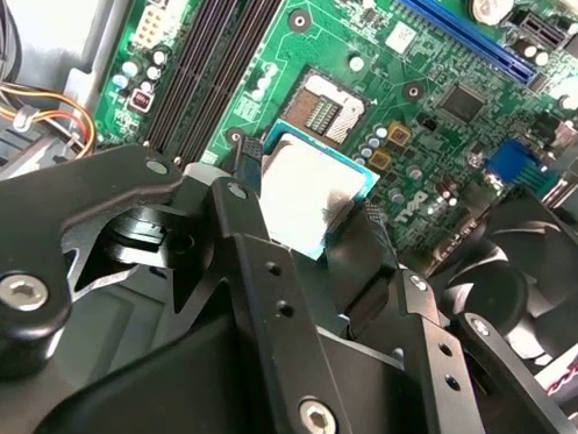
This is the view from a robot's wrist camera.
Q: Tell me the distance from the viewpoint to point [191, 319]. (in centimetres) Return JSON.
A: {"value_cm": 9.7}
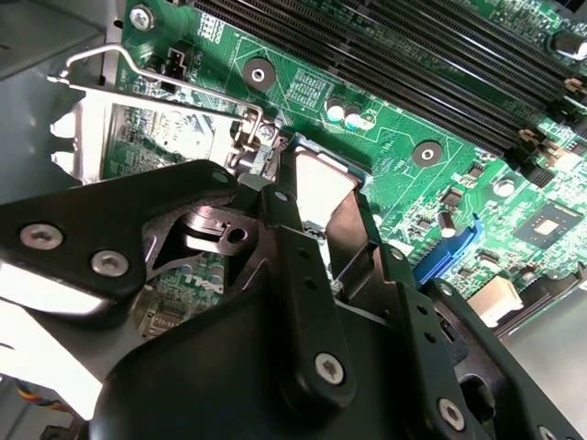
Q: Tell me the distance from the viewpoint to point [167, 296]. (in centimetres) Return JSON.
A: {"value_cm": 21.4}
